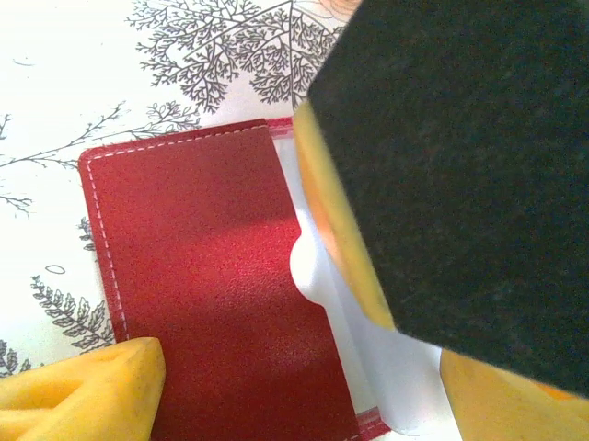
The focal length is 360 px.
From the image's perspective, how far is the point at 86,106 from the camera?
0.114 metres

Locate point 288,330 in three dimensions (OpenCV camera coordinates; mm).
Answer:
(-3, 33, 109)

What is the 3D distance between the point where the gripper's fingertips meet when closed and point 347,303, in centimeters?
2.2

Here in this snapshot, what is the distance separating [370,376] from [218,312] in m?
0.050

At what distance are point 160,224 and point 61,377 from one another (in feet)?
0.166

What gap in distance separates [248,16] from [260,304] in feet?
0.346

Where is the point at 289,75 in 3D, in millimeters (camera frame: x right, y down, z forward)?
(-3, -54, 132)

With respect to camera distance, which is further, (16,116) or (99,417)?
(16,116)

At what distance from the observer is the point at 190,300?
106mm

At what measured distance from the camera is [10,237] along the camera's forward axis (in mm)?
101

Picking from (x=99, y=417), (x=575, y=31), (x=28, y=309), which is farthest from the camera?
(x=28, y=309)

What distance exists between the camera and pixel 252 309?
0.109 m

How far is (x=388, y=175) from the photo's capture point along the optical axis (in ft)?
0.141

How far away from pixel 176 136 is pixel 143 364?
0.070m

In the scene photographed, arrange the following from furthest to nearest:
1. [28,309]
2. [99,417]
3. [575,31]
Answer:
[28,309]
[99,417]
[575,31]

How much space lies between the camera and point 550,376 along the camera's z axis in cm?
3.7

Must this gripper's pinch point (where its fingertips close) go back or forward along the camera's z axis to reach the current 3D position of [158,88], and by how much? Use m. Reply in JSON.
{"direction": "forward", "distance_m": 0.026}

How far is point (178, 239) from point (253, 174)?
0.104ft

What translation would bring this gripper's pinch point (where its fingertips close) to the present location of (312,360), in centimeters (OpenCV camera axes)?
(0.3, 0.7, 1.3)

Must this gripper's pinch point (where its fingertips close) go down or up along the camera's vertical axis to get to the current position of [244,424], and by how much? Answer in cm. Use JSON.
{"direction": "down", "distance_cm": 2.4}

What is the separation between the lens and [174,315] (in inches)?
4.12

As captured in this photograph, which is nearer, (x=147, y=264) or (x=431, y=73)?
(x=431, y=73)

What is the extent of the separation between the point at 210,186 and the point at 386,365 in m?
0.077

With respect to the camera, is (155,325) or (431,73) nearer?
(431,73)

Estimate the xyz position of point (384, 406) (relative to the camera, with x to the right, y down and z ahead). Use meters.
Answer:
(0.026, 0.057, 0.108)

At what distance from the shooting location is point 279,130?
12.5cm

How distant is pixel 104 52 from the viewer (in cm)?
11.9
